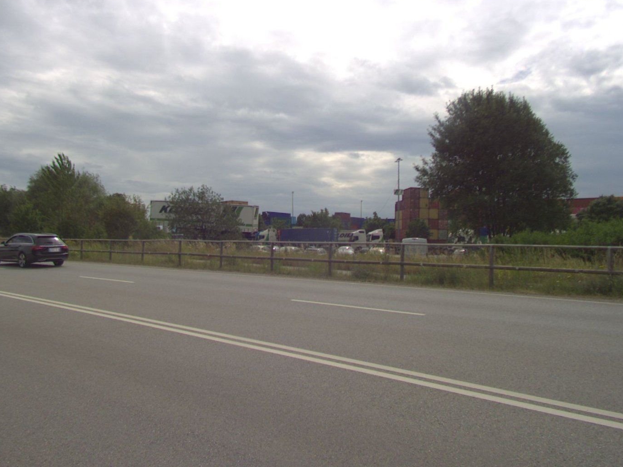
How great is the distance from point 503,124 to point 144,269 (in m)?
26.9

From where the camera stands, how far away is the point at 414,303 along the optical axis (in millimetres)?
9766

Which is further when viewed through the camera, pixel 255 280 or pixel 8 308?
pixel 255 280

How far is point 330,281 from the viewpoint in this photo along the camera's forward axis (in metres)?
14.0

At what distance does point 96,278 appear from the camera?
1477cm

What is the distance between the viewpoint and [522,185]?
1266 inches

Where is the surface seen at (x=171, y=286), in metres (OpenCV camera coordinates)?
(-4.02, 1.47, 12.68)

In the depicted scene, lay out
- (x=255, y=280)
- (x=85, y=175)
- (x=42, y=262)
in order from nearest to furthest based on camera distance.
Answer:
(x=255, y=280) < (x=42, y=262) < (x=85, y=175)

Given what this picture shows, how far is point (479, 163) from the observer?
33.9m

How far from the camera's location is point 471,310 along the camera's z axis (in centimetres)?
894

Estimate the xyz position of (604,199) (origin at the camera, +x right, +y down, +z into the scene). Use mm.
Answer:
(34078, -3874, 56933)

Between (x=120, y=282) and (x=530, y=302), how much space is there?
11147 millimetres

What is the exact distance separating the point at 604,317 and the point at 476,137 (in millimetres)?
27187

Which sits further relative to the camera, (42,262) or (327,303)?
(42,262)

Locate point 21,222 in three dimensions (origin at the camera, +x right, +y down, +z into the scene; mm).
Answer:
(-33114, -1245, 48864)

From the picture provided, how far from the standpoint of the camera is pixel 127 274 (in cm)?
1643

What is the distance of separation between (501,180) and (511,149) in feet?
7.83

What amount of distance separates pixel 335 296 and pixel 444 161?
28436 millimetres

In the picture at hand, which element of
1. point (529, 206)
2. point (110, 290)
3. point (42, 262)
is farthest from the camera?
point (529, 206)

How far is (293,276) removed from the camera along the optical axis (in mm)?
15481

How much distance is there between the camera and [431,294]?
1102cm

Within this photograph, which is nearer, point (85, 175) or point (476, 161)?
point (476, 161)

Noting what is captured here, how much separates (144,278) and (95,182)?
175ft
